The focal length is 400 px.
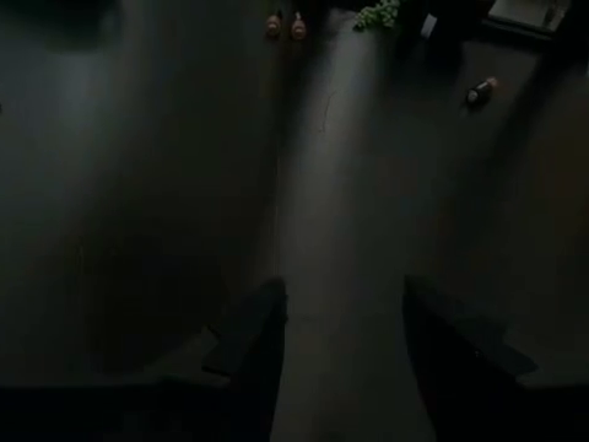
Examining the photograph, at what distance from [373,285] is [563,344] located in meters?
0.086

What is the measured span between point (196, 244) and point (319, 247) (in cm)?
5.6

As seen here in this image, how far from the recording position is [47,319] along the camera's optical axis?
0.137 meters

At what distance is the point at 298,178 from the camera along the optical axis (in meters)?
0.224

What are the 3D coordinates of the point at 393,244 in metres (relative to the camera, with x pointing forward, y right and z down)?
(0.197, 0.049, 0.012)

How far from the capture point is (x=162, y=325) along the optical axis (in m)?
0.143

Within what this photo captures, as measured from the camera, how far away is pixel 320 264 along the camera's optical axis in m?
0.179

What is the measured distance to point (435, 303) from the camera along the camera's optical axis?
85 millimetres

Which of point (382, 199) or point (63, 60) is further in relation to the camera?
point (63, 60)

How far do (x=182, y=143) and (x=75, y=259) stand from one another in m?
0.096

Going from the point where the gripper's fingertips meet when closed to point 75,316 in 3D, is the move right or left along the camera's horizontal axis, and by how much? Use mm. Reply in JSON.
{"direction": "left", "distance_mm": 89}

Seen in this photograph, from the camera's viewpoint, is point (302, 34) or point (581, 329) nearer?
point (581, 329)

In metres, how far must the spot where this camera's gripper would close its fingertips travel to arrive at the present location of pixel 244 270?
0.068

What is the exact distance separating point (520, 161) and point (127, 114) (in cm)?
27.2

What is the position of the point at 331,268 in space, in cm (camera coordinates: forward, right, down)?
(17.8, 1.7, 2.1)

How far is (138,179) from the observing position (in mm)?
200

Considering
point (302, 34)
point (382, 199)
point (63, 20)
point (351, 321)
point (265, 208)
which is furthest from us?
point (302, 34)

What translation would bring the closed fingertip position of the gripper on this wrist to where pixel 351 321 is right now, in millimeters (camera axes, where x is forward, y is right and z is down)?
(50, 11, 20)

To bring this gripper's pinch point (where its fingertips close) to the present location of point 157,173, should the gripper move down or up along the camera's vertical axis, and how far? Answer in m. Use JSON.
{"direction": "up", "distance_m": 0.044}

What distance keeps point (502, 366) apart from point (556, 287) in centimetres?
16.9

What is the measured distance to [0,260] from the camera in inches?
5.98

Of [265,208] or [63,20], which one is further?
[63,20]

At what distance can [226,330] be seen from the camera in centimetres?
7.4

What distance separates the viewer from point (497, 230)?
221mm

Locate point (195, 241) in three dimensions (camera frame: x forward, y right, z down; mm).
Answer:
(176, -43, 9)

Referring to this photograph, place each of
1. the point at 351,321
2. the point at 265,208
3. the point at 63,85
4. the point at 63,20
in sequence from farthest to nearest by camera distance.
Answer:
the point at 63,20
the point at 63,85
the point at 265,208
the point at 351,321

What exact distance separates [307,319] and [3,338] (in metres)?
0.104
